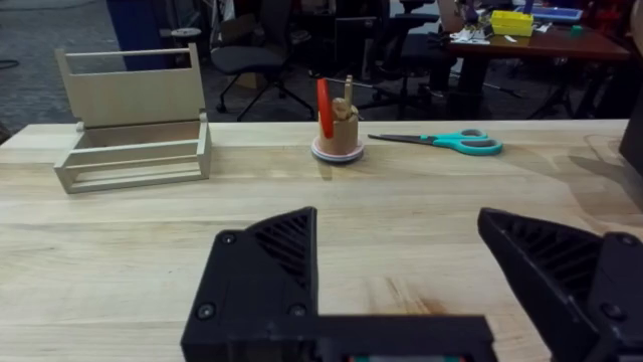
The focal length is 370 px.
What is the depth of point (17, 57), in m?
3.937
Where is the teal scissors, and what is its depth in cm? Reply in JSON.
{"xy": [469, 141], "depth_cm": 58.4}
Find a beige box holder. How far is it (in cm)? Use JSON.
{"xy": [131, 132], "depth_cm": 56.3}
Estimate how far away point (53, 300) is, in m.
0.349
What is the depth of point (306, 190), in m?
0.493
